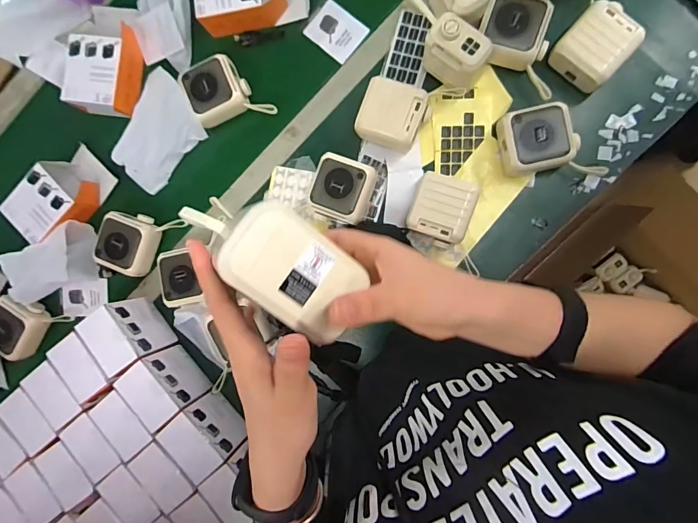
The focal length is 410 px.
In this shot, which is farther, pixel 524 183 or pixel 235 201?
pixel 235 201

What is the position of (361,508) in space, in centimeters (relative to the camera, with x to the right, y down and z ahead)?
(0.9, 17.9, 29.4)

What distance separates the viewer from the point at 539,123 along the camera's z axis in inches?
23.12

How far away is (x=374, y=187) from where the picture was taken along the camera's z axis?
65.0 centimetres

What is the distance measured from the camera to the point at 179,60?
70.9cm

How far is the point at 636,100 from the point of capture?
619 millimetres

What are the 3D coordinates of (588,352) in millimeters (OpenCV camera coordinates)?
(208, 79, 355)

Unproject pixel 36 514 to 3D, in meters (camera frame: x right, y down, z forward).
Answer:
(-0.498, 0.403, 0.643)

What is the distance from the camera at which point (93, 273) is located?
29.43 inches

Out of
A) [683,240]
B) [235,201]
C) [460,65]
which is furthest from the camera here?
[683,240]

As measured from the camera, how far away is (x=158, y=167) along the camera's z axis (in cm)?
68.1

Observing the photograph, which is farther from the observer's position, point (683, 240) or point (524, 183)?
point (683, 240)

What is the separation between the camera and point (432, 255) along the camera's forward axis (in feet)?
2.170

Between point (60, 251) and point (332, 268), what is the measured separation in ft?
2.076

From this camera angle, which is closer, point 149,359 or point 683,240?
point 149,359

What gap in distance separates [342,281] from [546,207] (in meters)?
0.510

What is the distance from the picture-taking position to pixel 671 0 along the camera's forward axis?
1.999ft

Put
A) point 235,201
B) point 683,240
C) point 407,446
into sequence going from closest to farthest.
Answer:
point 407,446 < point 235,201 < point 683,240

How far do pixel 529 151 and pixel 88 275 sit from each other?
77.2cm

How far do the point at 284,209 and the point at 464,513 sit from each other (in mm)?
214

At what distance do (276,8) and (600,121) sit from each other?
535 mm

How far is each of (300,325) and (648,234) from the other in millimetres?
1233

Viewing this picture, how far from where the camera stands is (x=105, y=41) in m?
0.676
